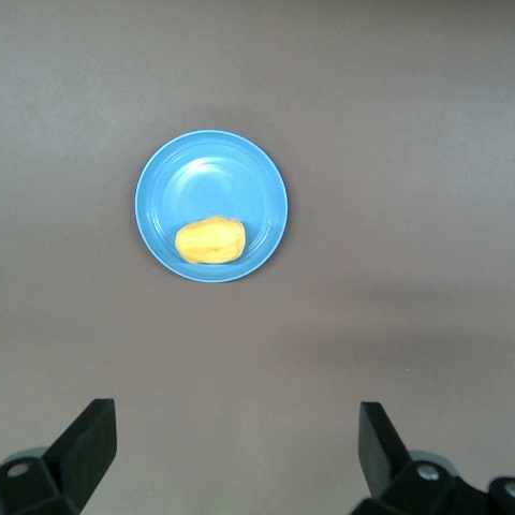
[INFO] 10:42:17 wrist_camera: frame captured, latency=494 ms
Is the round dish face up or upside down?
Face up
the potato at (210, 239), width
In centimeters, please.
approximately 6.0 cm
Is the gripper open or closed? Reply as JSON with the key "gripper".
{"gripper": "open"}
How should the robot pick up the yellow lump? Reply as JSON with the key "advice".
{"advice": "Close the fingers gently on opposite sides of the lump, then lift it straight up without tipping the plate."}
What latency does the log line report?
The log line reports a latency of 494 ms.
